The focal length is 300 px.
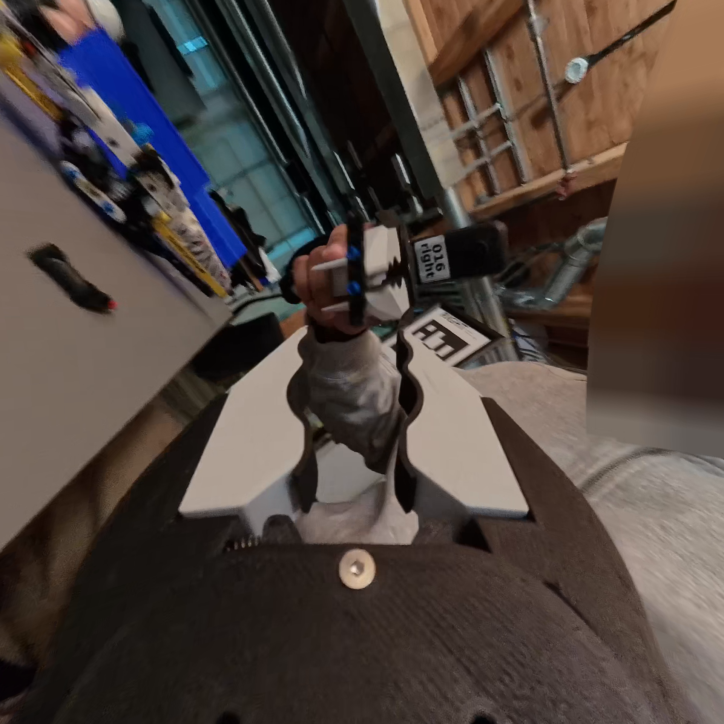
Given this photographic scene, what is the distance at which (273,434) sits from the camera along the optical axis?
80 millimetres

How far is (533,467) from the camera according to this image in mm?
72

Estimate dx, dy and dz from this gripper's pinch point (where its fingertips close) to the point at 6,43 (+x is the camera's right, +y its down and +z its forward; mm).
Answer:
(-190, -155, 9)

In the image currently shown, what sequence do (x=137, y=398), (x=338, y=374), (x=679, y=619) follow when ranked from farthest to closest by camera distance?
(x=338, y=374) > (x=679, y=619) > (x=137, y=398)

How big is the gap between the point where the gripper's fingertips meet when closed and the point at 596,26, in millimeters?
3089

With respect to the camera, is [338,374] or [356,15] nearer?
[338,374]

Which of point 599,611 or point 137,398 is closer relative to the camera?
point 599,611

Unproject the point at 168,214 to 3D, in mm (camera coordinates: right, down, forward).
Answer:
(-161, -122, 252)

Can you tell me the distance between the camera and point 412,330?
85.6 cm

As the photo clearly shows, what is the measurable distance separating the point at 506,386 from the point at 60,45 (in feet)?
9.589

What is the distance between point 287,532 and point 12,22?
0.299 metres

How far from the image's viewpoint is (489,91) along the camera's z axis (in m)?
2.668

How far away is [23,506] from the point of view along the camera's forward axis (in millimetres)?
58

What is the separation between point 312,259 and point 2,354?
0.207 meters

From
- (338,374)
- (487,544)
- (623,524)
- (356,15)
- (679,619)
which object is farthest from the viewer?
(356,15)

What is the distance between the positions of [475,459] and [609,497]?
8.52 inches

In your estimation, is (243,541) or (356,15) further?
(356,15)

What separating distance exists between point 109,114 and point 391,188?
4.522 meters

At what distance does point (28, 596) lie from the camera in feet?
0.691

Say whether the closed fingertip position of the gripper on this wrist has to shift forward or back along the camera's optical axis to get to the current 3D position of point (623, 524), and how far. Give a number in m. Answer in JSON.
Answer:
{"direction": "forward", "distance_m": 0.042}

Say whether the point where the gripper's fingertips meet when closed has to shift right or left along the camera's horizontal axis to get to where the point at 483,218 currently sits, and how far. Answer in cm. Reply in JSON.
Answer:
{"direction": "right", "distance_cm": 118.5}

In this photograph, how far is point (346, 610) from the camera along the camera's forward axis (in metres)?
0.045

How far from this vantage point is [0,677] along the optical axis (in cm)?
18.6

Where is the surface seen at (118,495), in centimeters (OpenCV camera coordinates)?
(-19.3, 10.6, 24.2)

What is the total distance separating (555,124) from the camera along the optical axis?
187.4cm

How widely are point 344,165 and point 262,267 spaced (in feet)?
12.226

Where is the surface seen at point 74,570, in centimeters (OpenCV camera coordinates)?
(-21.0, 15.3, 22.2)
